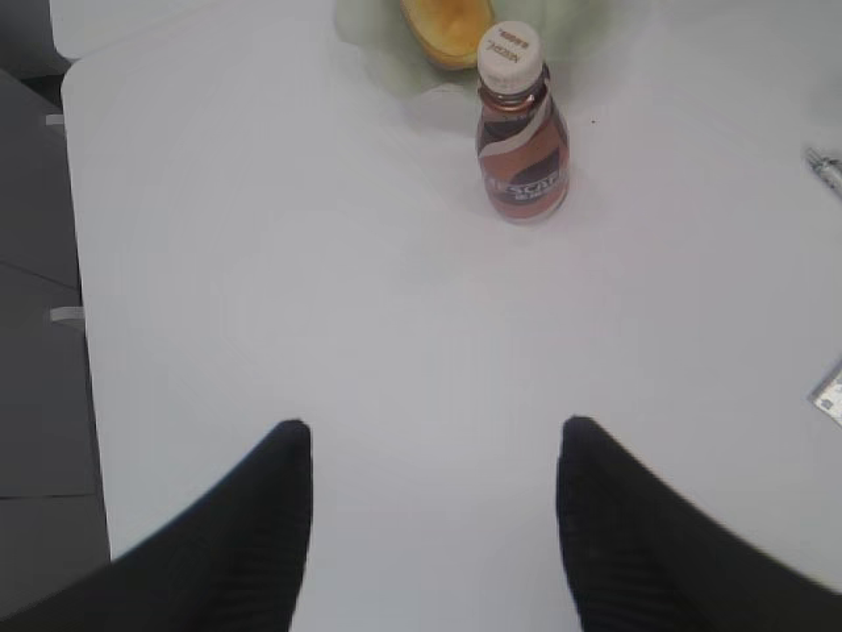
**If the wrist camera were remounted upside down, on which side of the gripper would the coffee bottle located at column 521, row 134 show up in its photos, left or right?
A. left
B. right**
A. left

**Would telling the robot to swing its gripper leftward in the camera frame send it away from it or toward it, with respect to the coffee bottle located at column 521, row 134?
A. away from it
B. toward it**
A. away from it

